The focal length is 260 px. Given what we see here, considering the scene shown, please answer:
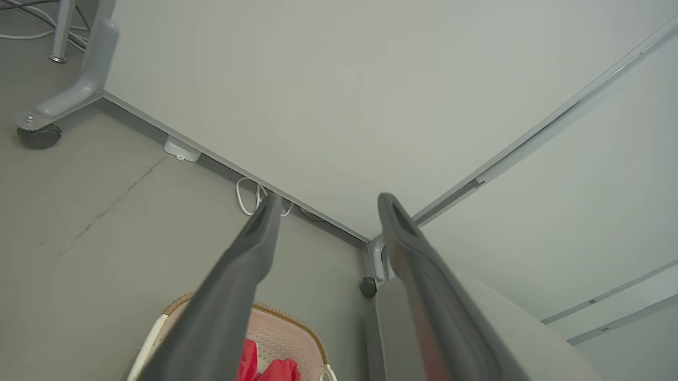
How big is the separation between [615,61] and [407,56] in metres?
0.53

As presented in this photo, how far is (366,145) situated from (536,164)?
1.769 feet

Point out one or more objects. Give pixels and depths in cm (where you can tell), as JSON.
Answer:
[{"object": "seat", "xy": [391, 323], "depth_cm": 63.5}, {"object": "clothing", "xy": [282, 371]}, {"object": "basket", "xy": [288, 330], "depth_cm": 47.8}]

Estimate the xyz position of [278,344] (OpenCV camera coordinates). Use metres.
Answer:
(-0.118, 0.312, 0.492)

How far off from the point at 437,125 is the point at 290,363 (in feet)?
2.15

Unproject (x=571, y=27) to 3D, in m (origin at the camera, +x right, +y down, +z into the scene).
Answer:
(0.534, -0.358, 0.568)

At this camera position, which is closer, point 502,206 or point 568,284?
point 502,206

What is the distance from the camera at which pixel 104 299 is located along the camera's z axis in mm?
431

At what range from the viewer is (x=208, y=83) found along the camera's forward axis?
24.49 inches

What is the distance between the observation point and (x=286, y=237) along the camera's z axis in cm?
82.2

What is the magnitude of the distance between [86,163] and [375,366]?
2.687ft

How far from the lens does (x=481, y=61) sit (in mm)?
613

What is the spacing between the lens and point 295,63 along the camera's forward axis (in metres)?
0.60

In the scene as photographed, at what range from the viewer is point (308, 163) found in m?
0.77

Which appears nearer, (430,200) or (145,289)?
(145,289)

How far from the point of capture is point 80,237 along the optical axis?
46.4 centimetres

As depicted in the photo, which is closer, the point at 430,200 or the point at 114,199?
the point at 114,199

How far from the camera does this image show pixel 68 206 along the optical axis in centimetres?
48.2
